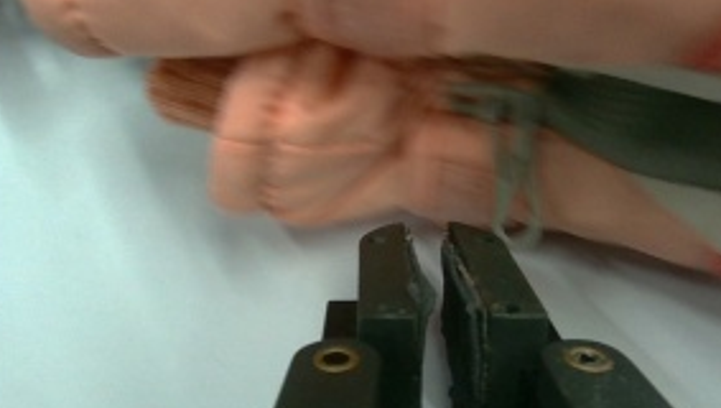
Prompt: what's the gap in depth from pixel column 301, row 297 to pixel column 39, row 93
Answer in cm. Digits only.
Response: 5.7

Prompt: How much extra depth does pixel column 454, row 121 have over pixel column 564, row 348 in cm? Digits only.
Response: 4.8

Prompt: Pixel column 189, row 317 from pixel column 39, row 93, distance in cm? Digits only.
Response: 10.6

